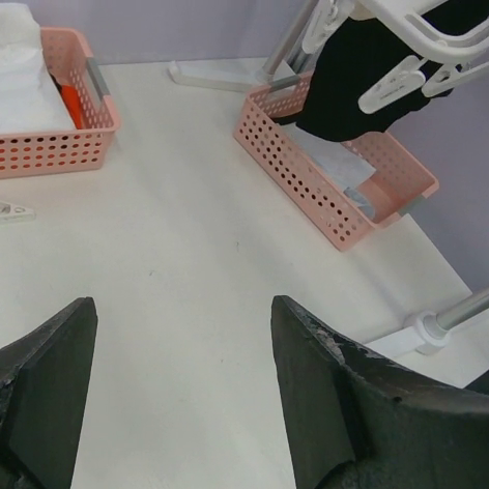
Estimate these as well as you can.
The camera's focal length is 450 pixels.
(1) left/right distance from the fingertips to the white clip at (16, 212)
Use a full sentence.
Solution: For the fingers to line up with the white clip at (16, 212), the hand should shift 0.206 m left.
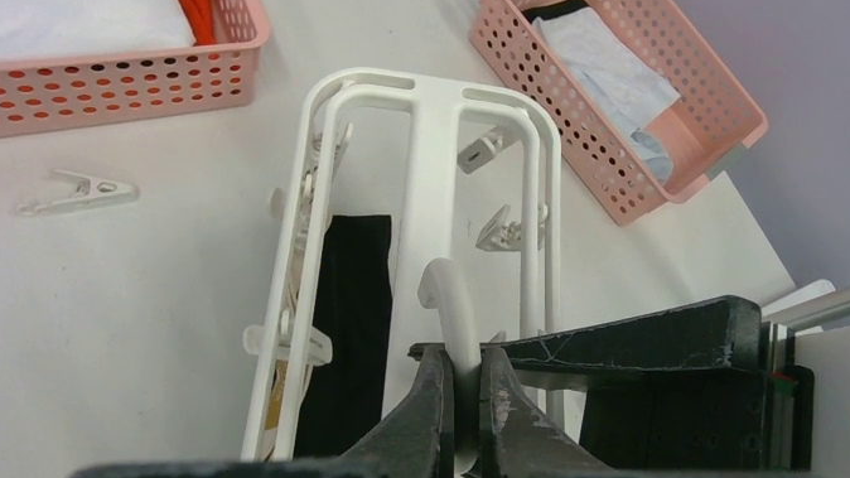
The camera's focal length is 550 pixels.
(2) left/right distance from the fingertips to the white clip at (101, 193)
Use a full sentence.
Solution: For the fingers to line up with the white clip at (101, 193), the hand should shift 0.274 m left.
